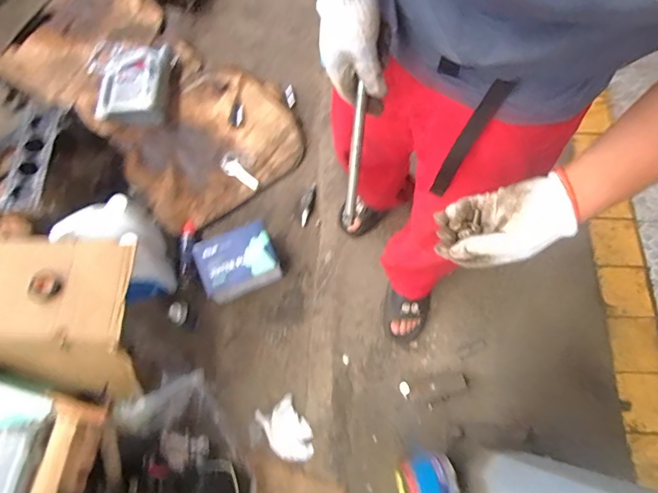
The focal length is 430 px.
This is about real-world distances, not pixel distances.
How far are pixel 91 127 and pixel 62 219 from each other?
51.2 cm

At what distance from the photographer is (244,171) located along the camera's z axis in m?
1.417

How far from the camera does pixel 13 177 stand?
1195mm

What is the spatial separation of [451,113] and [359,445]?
871 millimetres

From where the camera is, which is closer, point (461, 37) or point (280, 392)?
point (461, 37)

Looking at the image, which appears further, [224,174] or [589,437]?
[224,174]

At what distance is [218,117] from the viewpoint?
1501mm

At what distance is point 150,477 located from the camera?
88.5 cm

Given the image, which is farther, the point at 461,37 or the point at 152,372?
the point at 152,372

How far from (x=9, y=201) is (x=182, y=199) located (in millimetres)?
452

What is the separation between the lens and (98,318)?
102.6 centimetres

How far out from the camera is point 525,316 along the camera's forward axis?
120.8 cm

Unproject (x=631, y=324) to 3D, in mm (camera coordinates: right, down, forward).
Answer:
(859, 222, 1225)

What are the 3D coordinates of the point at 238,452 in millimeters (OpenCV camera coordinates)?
(-233, 533, 1113)

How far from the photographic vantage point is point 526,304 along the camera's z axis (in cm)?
122.0

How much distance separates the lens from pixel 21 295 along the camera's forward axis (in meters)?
1.004

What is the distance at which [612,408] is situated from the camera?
1138 millimetres

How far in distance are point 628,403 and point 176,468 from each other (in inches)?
44.98

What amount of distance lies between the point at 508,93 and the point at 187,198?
108.4 cm

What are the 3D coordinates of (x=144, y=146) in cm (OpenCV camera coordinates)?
(-62.5, -33.9, 145.8)

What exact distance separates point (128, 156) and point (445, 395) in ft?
4.072

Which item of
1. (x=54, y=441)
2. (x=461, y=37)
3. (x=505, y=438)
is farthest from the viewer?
(x=505, y=438)

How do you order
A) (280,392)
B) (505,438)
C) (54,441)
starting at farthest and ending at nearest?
(280,392)
(505,438)
(54,441)
